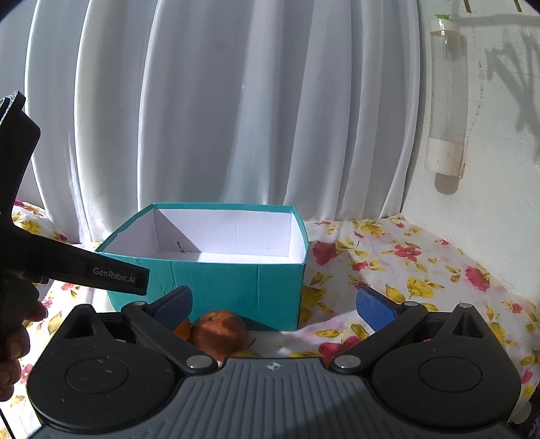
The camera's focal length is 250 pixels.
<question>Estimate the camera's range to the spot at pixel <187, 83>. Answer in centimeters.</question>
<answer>43.4 centimeters, roughly.</answer>
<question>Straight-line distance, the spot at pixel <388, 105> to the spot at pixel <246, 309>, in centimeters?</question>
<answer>~60.4 centimeters</answer>
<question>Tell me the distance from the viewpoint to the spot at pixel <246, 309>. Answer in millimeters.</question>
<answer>Looks like 304 millimeters.</answer>
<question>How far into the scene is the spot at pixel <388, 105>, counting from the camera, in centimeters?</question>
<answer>56.3 centimeters from the camera.</answer>
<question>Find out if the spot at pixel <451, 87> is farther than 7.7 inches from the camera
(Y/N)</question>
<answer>Y</answer>
